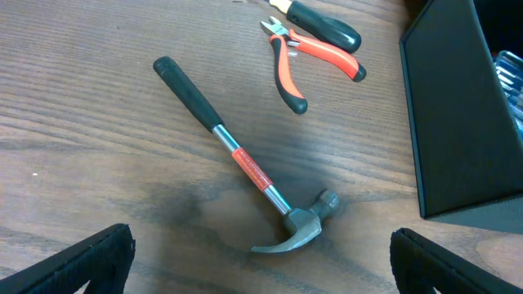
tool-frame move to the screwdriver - Right by 2.5 inches, up by 2.4 inches, forward by 7.6 inches.
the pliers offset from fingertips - Right by 0.7 inches, up by 2.3 inches, forward by 7.5 inches.
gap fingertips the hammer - 3.0 inches.
